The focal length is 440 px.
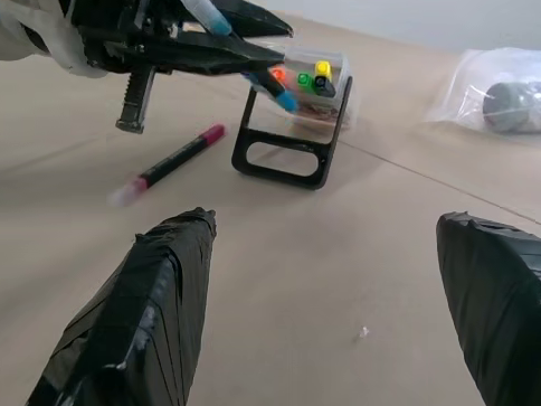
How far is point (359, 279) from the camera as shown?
25.3 centimetres

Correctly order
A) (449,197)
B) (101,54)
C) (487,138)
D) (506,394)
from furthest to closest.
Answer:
(487,138) > (449,197) > (101,54) > (506,394)

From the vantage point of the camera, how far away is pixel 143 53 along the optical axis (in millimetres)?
237

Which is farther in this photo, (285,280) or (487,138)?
(487,138)

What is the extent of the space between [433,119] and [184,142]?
0.247 metres

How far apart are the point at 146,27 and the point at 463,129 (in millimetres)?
320

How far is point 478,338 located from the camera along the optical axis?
0.077 m

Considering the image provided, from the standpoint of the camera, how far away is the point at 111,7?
8.59 inches

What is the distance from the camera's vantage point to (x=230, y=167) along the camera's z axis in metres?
0.357

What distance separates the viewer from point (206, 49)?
0.230 metres

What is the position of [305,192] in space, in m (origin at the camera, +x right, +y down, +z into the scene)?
(0.027, -0.008, 0.328)

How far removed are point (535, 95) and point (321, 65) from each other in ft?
0.715

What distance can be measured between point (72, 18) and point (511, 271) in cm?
23.0

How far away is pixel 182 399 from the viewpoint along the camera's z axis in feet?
0.249

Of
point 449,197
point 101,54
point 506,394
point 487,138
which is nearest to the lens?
point 506,394

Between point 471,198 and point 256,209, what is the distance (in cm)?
16.1

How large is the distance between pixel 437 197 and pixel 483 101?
14.5 centimetres

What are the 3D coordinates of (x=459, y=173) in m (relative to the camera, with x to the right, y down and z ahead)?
(0.155, -0.024, 0.355)

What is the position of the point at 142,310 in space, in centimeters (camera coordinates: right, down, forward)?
(-1.8, 1.5, 6.1)

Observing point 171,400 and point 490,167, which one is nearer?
point 171,400

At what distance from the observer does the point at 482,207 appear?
1.034 ft

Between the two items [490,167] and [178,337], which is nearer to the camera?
[178,337]

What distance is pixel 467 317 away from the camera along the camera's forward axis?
82 mm
